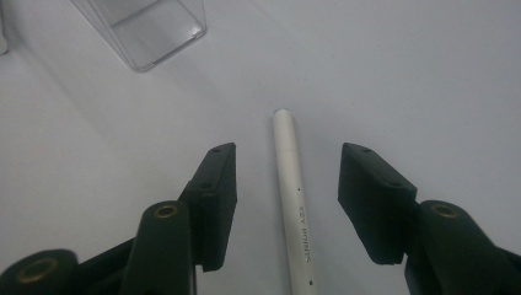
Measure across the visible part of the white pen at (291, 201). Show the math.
True size ~ 1.3 cm
Opposite edges: (281, 203), (304, 200)
Size in the image = sqrt((304 - 281)**2 + (203 - 200)**2) = 23 px
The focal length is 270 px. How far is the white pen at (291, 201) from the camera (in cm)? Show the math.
Distance = focal length * true size / size in the image = 270 * 1.3 / 23 = 15.3 cm
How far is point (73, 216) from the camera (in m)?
0.143
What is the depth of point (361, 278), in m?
0.148
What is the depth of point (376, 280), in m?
0.149
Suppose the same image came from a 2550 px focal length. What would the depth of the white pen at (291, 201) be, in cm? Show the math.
Distance = focal length * true size / size in the image = 2550 * 1.3 / 23 = 144.1 cm
